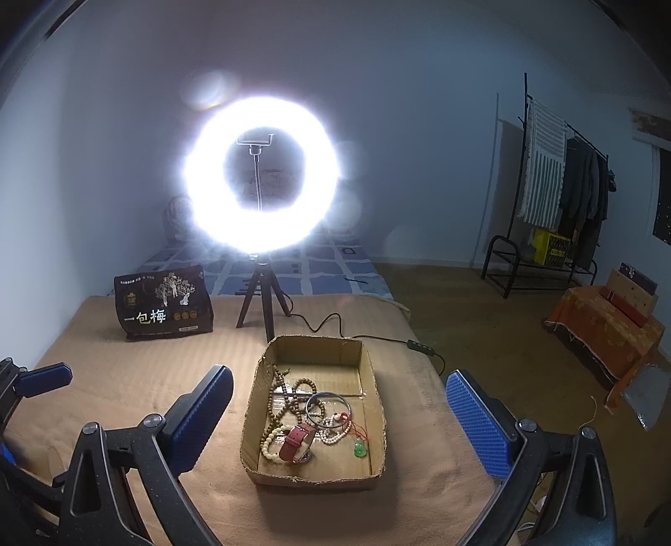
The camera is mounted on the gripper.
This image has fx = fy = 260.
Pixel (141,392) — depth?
35.3 cm
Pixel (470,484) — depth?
26.4 cm
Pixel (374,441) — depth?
31.6 cm
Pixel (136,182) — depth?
78.3 cm
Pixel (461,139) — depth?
155.7 cm
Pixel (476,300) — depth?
153.3 cm
